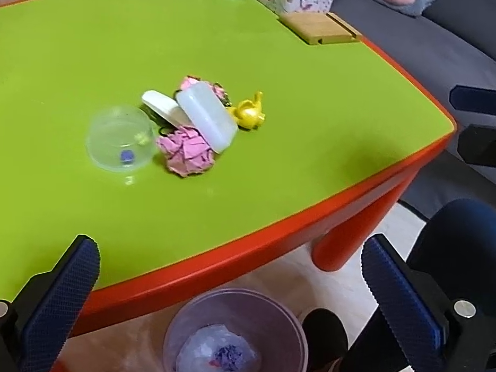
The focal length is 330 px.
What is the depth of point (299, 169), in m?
0.286
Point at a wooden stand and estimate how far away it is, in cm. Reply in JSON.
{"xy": [320, 28], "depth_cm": 47.7}
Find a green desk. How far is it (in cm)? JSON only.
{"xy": [15, 110], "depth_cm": 26.8}
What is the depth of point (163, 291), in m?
0.198
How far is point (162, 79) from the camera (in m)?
0.338
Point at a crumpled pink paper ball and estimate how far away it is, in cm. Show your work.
Location: (186, 150)
Edge pixels: (177, 128), (195, 174)
Size in pixels = sqrt((195 - 177)^2 + (174 - 128)^2) = 49 px
Real size: about 3.8 cm
Depth = focal length * real size / size in pixels = 330 * 3.8 / 49 = 25.6 cm
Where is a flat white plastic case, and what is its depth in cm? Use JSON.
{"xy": [207, 119], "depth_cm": 24.4}
